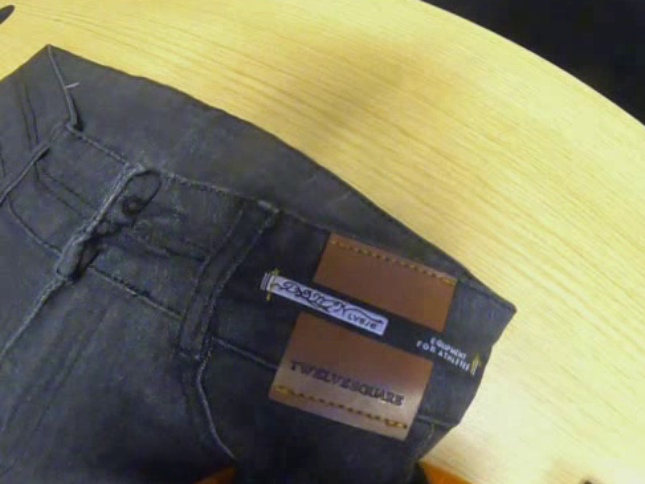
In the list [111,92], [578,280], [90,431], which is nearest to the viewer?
[90,431]

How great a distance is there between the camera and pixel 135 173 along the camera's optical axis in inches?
6.28

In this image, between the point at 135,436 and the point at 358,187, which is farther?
the point at 358,187

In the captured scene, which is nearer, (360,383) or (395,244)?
(360,383)

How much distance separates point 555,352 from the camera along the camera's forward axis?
142mm

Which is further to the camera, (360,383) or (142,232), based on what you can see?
(142,232)

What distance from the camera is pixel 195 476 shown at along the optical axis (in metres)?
0.123

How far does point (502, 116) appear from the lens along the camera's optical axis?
180 millimetres

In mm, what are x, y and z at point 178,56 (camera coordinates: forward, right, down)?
(197, -75, -115)

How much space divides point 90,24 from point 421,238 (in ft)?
0.852

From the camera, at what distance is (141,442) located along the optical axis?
0.126 metres

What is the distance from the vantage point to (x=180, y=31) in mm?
205

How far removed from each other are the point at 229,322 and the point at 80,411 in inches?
2.88

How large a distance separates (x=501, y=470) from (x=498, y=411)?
0.027m

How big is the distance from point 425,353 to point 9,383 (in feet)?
0.546

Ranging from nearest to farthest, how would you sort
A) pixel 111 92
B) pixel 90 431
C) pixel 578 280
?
1. pixel 90 431
2. pixel 578 280
3. pixel 111 92

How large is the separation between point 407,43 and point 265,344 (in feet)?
0.594

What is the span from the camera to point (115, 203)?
0.155 meters

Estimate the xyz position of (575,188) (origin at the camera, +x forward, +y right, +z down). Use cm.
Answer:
(16.7, 11.4, -3.1)

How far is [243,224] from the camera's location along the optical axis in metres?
0.152

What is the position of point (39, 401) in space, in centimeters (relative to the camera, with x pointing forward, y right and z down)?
(12.9, -11.4, 6.7)

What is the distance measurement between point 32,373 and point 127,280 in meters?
0.061

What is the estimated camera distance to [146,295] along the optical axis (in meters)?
0.144
